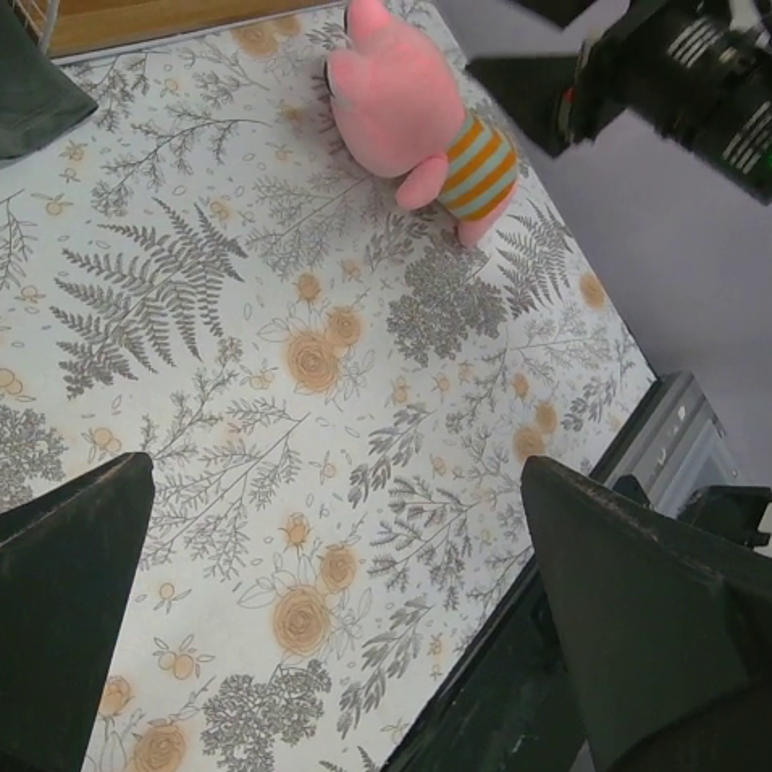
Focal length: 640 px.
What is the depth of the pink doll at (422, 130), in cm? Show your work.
Physical span ≈ 17.8 cm
Endpoints: (346, 49), (501, 214)
Span in pixels = √((501 - 346)² + (214 - 49)²) = 226 px
Distance from the camera = focal length · physical span / span in pixels = 640 · 17.8 / 226 = 50.4 cm
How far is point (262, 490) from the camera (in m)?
0.401
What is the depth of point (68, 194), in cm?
37.8
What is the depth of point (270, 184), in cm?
46.4
